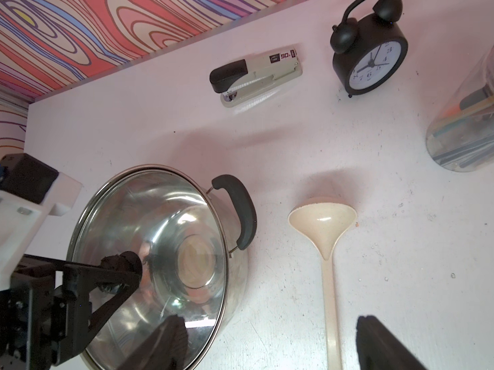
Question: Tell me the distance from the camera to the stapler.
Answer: ~0.371 m

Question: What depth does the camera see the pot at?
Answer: ~0.390 m

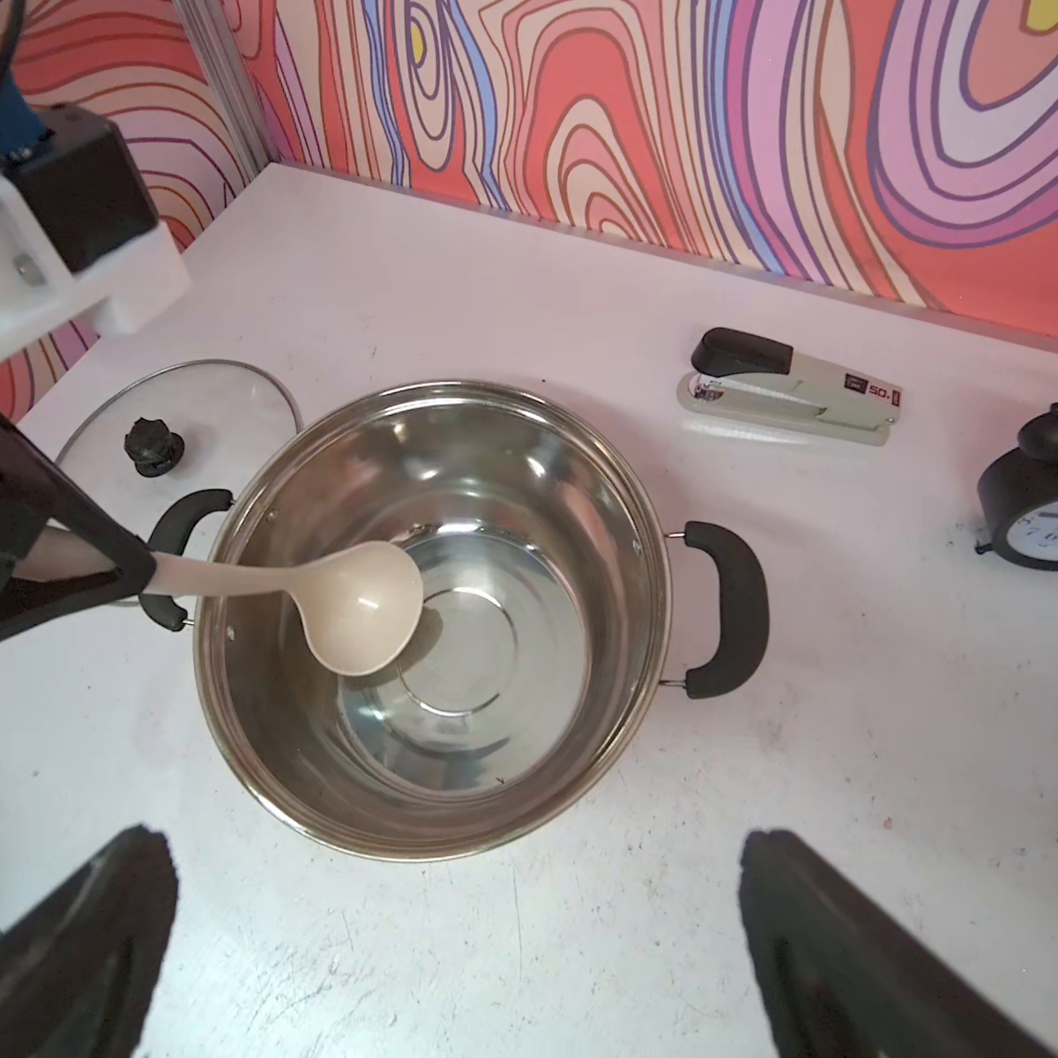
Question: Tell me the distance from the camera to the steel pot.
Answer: ~0.394 m

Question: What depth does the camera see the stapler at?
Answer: ~0.449 m

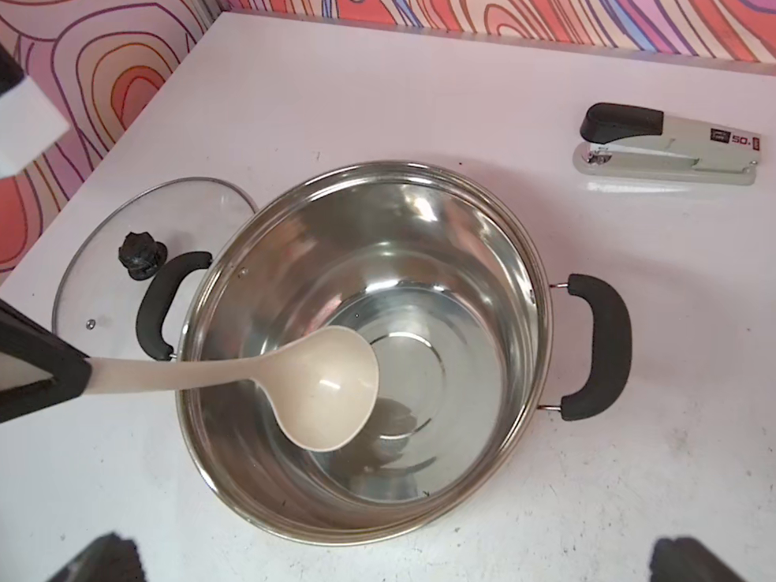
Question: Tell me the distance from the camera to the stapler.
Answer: ~0.475 m

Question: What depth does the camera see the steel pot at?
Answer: ~0.467 m

